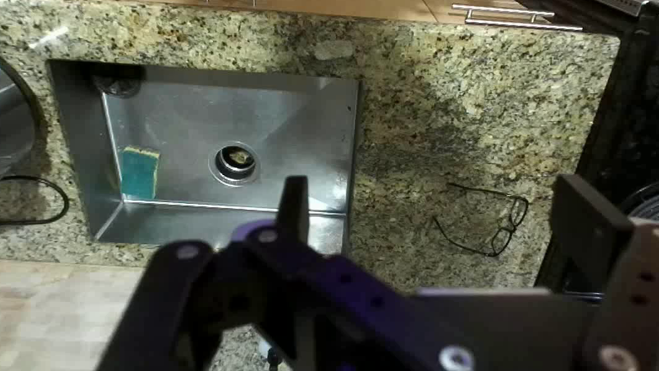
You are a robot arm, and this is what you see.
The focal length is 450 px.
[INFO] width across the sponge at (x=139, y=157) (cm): 7.5
